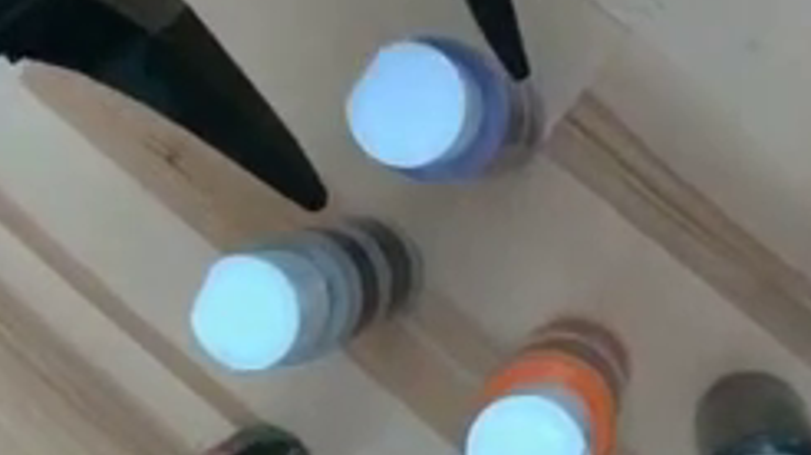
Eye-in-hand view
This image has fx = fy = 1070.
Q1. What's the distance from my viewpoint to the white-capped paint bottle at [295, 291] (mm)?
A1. Depth: 240mm.

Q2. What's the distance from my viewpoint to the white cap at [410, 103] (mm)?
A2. Depth: 229mm.

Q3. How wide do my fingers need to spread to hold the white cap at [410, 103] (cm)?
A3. Somewhere near 2.7cm.

